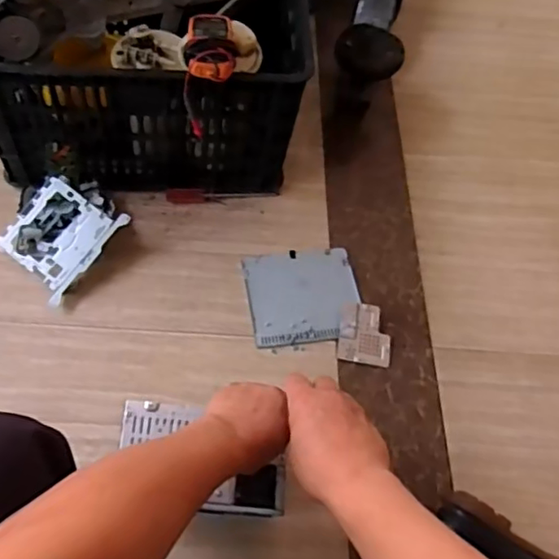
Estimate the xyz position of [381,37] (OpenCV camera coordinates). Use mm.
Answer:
(185, -442, 1057)

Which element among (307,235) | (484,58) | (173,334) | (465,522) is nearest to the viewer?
(465,522)

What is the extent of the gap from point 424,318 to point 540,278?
0.228 metres

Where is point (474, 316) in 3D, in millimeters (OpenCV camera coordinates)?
(318, 59, 1006)

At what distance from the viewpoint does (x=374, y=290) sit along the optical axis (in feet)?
3.209

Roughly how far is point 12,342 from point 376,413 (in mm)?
550

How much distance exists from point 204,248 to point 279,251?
126 millimetres

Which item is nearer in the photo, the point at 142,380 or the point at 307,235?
the point at 142,380

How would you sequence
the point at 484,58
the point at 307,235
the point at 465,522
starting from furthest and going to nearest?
the point at 484,58 → the point at 307,235 → the point at 465,522

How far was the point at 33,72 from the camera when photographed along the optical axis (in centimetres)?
73.6

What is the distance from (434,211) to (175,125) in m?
0.491

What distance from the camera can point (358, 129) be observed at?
1.146 metres

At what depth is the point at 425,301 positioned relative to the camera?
0.988 metres

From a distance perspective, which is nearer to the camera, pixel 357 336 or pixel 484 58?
pixel 357 336

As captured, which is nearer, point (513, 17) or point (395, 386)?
point (395, 386)

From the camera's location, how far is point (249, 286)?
3.109 feet

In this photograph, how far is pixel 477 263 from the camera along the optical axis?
3.403 feet

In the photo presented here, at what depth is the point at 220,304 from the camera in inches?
36.49

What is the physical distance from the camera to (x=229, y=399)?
579mm

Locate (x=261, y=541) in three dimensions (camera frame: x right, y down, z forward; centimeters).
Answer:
(-2.6, 34.5, 81.2)

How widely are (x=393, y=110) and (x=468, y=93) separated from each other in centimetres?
18.8

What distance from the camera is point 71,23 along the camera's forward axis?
0.816 metres

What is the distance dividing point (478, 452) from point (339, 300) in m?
0.289
